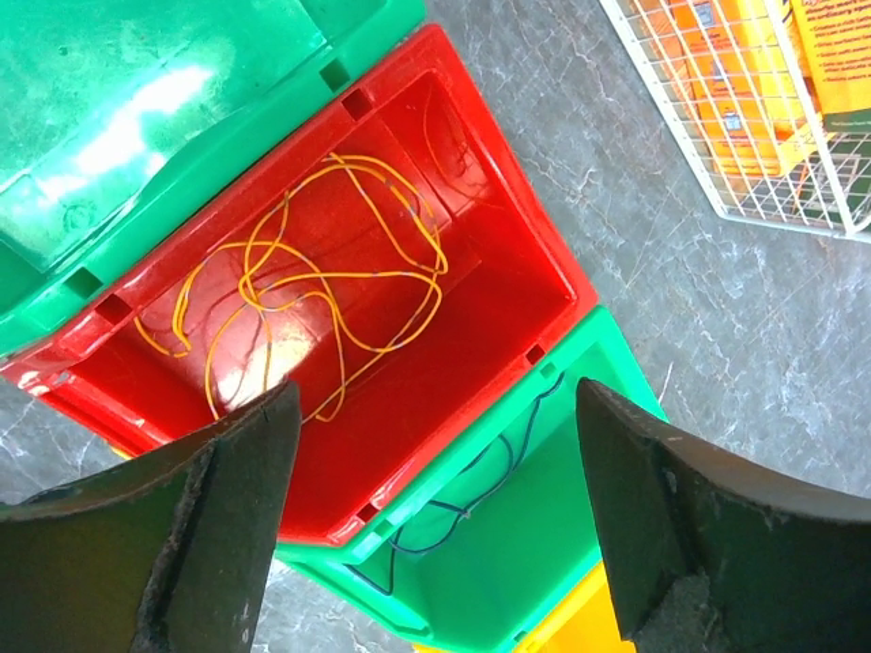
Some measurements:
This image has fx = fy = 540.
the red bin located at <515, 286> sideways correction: Right by 0.035 m.
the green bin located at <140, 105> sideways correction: Left by 0.109 m.
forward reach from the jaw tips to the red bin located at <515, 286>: 0.087 m.
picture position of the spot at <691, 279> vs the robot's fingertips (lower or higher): Higher.
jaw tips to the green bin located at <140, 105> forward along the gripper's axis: 0.109 m.
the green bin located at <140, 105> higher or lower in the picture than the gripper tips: Higher.
